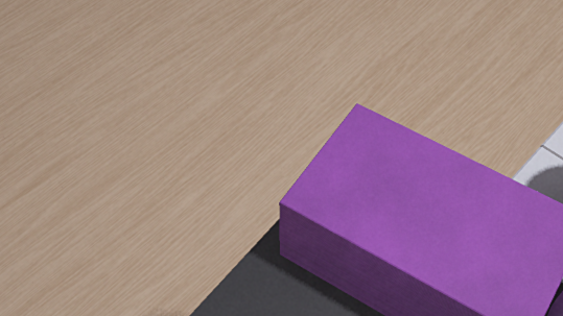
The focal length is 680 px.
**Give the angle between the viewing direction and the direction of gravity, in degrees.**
36 deg

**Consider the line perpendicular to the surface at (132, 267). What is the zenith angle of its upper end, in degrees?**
0 deg

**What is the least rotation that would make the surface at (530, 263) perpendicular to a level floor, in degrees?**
90 deg

